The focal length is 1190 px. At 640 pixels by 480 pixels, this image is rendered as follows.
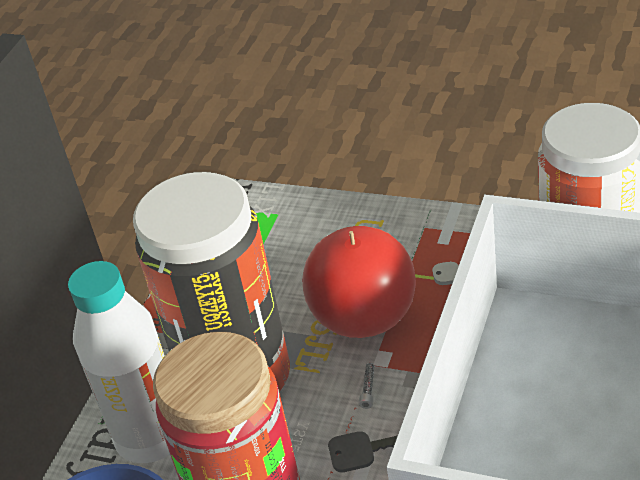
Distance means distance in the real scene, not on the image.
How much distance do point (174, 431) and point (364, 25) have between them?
2142mm

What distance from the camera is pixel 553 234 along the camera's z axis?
0.780 metres

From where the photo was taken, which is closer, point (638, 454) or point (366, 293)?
point (638, 454)

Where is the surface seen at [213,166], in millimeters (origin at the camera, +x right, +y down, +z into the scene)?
(-212, -146, 2378)

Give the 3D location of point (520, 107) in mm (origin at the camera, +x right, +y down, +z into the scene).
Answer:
(401, -265, 2385)

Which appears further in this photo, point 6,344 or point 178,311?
point 6,344

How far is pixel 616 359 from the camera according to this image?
769 millimetres

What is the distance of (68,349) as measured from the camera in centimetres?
106.8

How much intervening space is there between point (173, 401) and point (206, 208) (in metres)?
0.129

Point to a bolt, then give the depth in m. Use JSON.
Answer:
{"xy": [367, 388], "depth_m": 0.773}

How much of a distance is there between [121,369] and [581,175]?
310mm

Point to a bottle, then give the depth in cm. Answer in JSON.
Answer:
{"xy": [118, 359], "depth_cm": 69.7}

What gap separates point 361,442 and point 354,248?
0.412 feet

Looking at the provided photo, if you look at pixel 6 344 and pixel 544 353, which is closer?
pixel 544 353

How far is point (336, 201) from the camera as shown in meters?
0.926

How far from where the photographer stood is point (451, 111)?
2406mm

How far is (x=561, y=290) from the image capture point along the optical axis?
31.97 inches

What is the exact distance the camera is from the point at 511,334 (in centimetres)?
79.7

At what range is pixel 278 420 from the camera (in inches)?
25.50
